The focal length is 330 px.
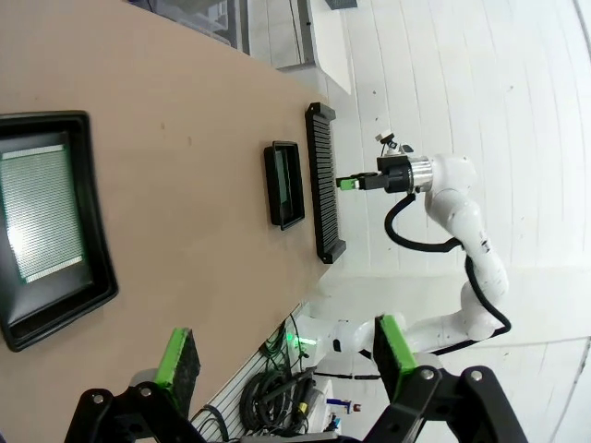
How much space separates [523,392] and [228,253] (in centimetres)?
253.9

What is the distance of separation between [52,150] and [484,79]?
7.196 feet

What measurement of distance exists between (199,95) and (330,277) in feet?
6.245

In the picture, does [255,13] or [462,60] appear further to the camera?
[255,13]

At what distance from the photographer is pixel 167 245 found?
16.60 inches

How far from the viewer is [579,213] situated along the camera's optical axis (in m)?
1.582

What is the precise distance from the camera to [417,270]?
6.789 feet

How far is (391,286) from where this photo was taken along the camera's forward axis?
6.953 ft

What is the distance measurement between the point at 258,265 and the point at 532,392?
8.161 ft

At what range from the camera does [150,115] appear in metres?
0.389

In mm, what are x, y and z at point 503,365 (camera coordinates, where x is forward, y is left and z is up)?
(1905, -1488, -990)

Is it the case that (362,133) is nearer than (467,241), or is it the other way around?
(467,241)

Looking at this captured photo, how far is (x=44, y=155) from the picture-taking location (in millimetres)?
250

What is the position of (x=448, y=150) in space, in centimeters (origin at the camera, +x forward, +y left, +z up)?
(187.3, -94.5, 46.0)

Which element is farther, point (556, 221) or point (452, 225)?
point (556, 221)

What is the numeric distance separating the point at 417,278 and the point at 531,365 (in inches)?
45.02

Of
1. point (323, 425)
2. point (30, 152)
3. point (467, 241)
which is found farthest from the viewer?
point (323, 425)

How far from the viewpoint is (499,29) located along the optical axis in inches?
62.96

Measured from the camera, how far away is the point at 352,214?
217.2 centimetres

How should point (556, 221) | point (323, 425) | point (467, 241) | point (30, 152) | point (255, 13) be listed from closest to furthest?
1. point (30, 152)
2. point (467, 241)
3. point (323, 425)
4. point (556, 221)
5. point (255, 13)

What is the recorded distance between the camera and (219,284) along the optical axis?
1.736ft

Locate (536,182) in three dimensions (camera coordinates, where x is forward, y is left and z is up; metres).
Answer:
(1.682, -1.498, 0.269)

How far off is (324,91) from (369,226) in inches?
37.05
